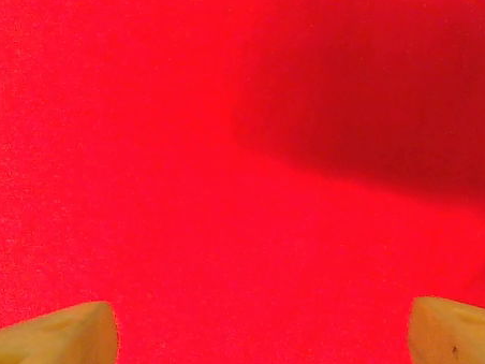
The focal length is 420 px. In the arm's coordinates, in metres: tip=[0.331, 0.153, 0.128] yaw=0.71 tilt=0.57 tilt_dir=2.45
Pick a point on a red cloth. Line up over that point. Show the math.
Red cloth: at (250, 125)
Spot straight below the gripper: (284, 261)
Error right in the image ≈ -0.015 m
Error up in the image ≈ 0.066 m
Image right, in the arm's axes = (cos(yaw), sin(yaw)) = (cos(0.71), sin(0.71)) = (0.758, 0.652)
Image up, in the arm's axes = (-sin(yaw), cos(yaw)) = (-0.652, 0.758)
Move = error right × image right + error up × image up = -0.015 × (0.758, 0.652) + 0.066 × (-0.652, 0.758) = (-0.054, 0.040) m
New position = tip + move = (0.331, 0.153) + (-0.054, 0.040) = (0.277, 0.193) m
Distance to move = √((-0.054)² + 0.040²) = 0.067 m
Lined up before moving (within 0.02 m)? 0.067 ≥ 0.02, so no
